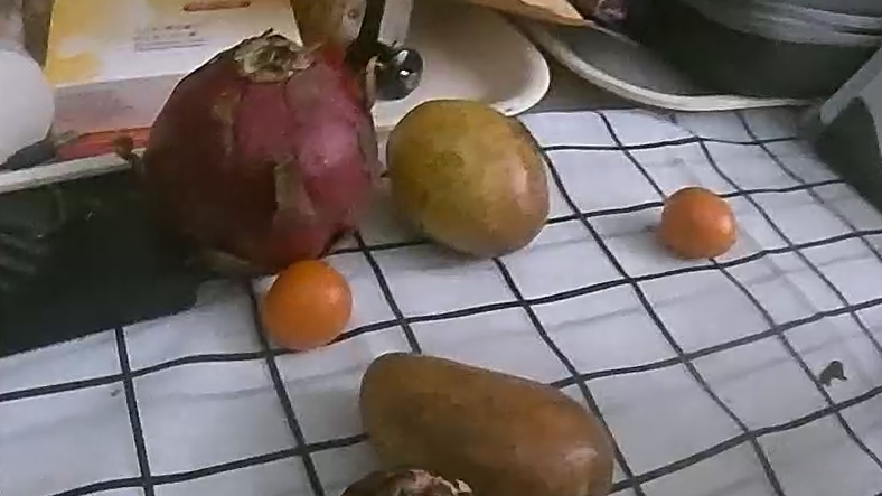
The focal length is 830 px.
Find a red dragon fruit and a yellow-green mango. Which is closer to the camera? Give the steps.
Red dragon fruit: pixel (264, 153), depth ≈ 24.0 cm
Yellow-green mango: pixel (468, 178), depth ≈ 27.9 cm
Comparison: 24.0 < 27.9
Closer: red dragon fruit
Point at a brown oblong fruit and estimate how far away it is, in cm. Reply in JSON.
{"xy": [488, 439], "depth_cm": 21.1}
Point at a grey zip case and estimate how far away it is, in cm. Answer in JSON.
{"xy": [773, 8], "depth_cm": 36.2}
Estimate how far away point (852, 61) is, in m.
0.384
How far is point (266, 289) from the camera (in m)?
0.285
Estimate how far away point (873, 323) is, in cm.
31.6
